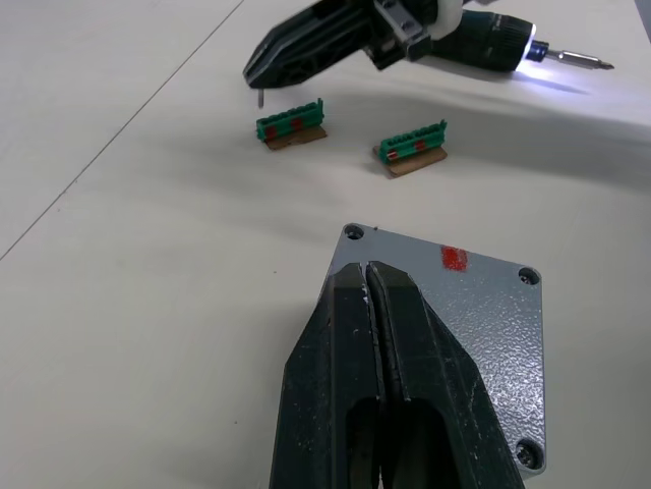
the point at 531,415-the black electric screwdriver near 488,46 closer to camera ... point at 531,415
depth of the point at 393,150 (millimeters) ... 232
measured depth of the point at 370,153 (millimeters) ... 249
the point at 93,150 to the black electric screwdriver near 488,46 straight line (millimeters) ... 275
